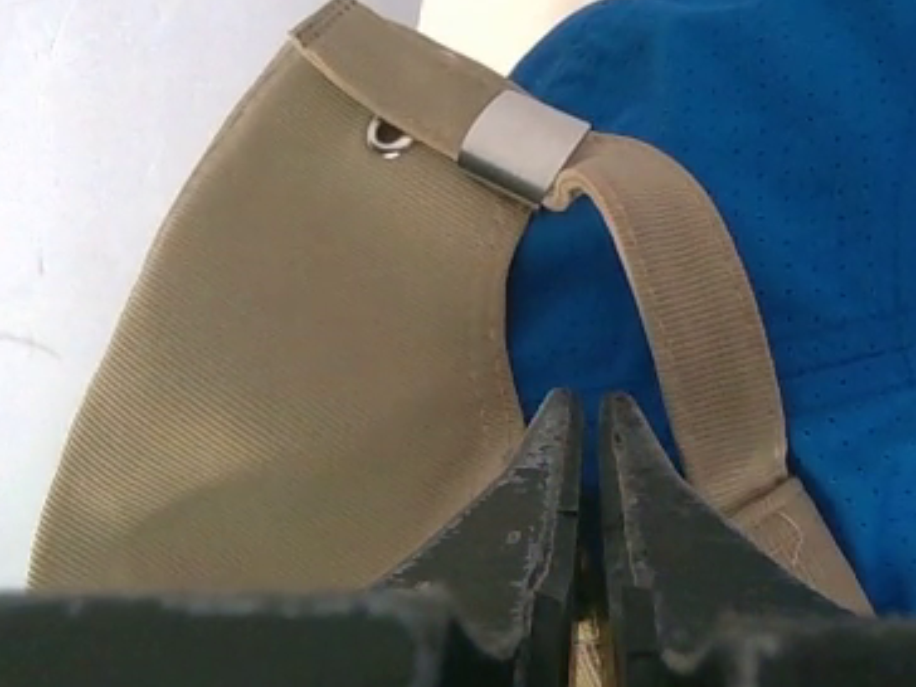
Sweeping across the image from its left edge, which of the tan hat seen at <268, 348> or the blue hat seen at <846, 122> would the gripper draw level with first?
the tan hat

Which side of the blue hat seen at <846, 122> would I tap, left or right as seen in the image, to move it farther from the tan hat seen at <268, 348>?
left

